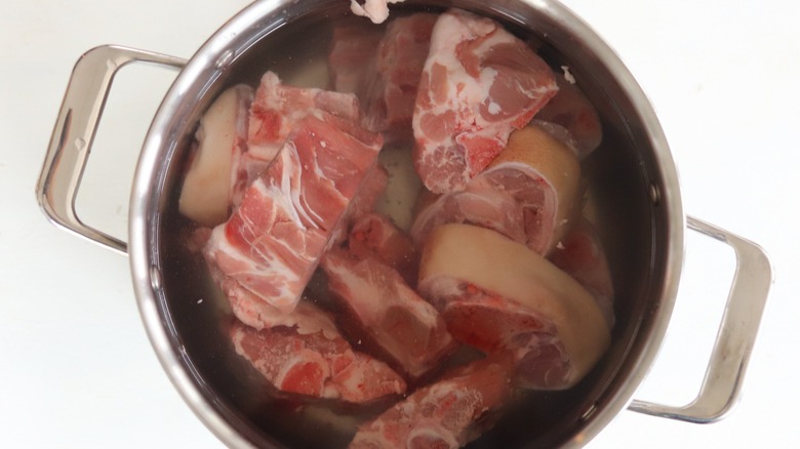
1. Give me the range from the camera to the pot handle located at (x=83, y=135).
The depth is 0.444 meters.
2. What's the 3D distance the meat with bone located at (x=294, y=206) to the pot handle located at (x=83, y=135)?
Just about 0.099 meters.
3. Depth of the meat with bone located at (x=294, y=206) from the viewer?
About 0.447 meters from the camera.
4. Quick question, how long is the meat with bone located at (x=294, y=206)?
Roughly 0.097 meters.
